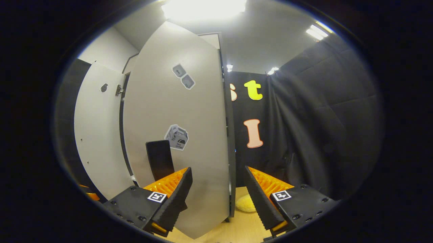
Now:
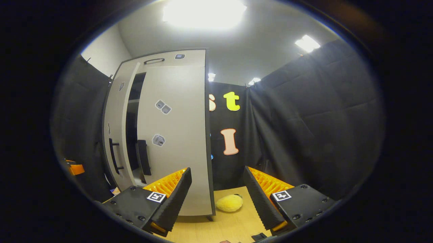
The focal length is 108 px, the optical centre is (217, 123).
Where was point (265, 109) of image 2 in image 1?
[289, 98]
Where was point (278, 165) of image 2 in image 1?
[305, 159]
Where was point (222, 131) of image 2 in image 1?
[245, 122]
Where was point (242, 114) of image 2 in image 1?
[265, 103]
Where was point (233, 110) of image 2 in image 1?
[255, 99]
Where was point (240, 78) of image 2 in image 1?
[259, 67]
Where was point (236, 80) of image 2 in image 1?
[255, 69]
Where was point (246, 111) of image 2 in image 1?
[270, 100]
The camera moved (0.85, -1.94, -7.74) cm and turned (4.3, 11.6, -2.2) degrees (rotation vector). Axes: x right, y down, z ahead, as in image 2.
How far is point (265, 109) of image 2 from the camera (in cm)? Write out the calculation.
Match in image 1: (289, 98)
Lens distortion: too large to triangulate
Estimated depth ≈ 104.1 cm
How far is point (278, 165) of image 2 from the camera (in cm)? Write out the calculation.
Match in image 1: (305, 159)
Lens distortion: too large to triangulate
Estimated depth ≈ 75.7 cm
